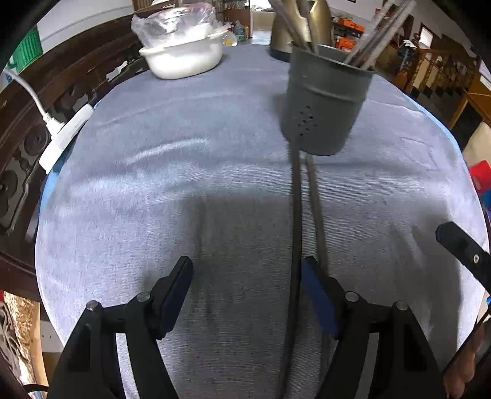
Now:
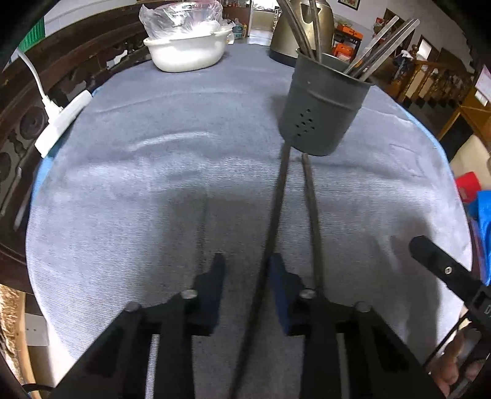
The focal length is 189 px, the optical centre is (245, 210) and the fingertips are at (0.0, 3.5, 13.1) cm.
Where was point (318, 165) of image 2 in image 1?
[324, 166]
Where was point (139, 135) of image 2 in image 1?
[138, 146]
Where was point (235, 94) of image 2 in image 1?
[233, 97]
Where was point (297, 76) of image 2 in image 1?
[293, 71]
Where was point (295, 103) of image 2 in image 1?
[293, 101]
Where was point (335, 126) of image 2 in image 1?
[339, 121]
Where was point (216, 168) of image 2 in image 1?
[213, 176]
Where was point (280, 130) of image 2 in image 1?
[282, 130]
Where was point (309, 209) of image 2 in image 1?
[315, 215]
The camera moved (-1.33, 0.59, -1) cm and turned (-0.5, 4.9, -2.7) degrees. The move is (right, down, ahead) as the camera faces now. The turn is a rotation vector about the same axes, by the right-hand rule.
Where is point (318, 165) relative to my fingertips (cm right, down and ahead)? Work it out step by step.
In image 1: (324, 166)
Lens distortion: small
Without the rotation = (324, 166) rotated by (0.5, -4.9, 2.7) degrees = (308, 169)
Parallax in x = 308 − 318 = -10 px
Pixels from centre = 308 − 245 = 63 px
Depth = (focal length × move right − pixels from centre × move ahead) ÷ parallax = (189 × (-1.33) − 63 × (-1)) ÷ (-10) = (-251.37 − (-63)) ÷ (-10) = -188.37 ÷ (-10) = 18.8 cm
Right of the camera ≈ 7.9 cm
Down from the camera ≈ -4.8 cm
Offset = (right, down, depth) − fingertips = (7.9, -4.8, 18.8) − (0.0, 3.5, 13.1) = (7.9, -8.3, 5.7) cm
Between the fingers? no
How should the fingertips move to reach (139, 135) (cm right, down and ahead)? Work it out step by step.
In image 1: (138, 146)
Lens distortion: significant, but it mostly cancels in the depth
Without the rotation = (138, 146) rotated by (0.5, -4.9, 2.7) degrees = (119, 135)
Parallax in x = 119 − 139 = -20 px
Pixels from centre = 119 − 245 = -126 px
Depth = (focal length × move right − pixels from centre × move ahead) ÷ parallax = (189 × (-1.33) − (-126) × (-1)) ÷ (-20) = (-251.37 − 126) ÷ (-20) = -377.37 ÷ (-20) = 18.9 cm
Right of the camera ≈ -12.7 cm
Down from the camera ≈ -9.1 cm
Offset = (right, down, depth) − fingertips = (-12.7, -9.1, 18.9) − (0.0, 3.5, 13.1) = (-12.7, -12.6, 5.8) cm
Between the fingers? no
